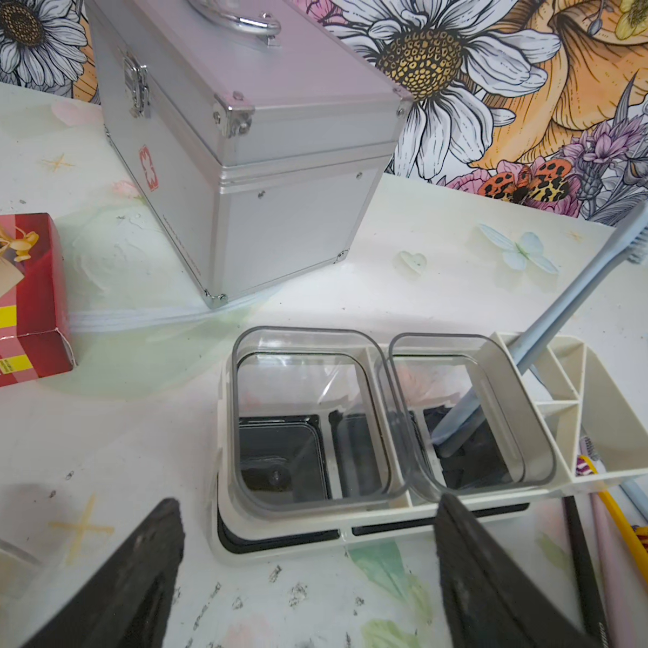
Tell me the gap between the fingertips and the toothbrush seen at 638,239. (Unit: mm) Leave out the unit.
192
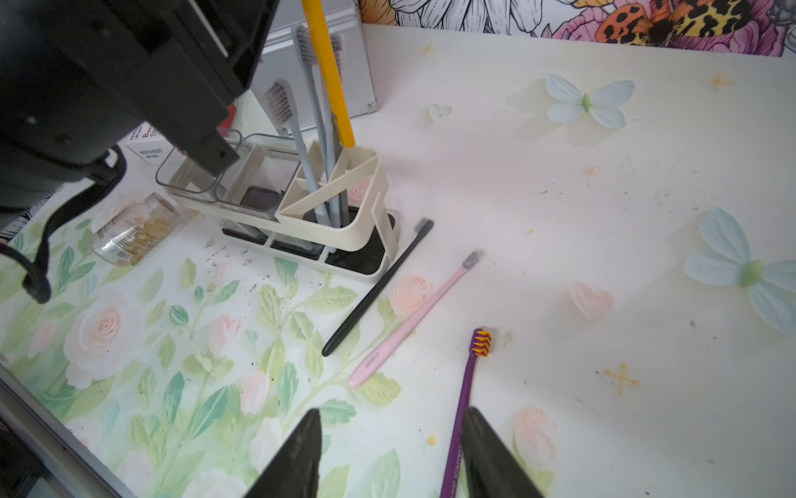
Tell me the gap between the fingertips and the yellow toothbrush seen at 341,106. (Unit: mm) Leave out the unit.
189
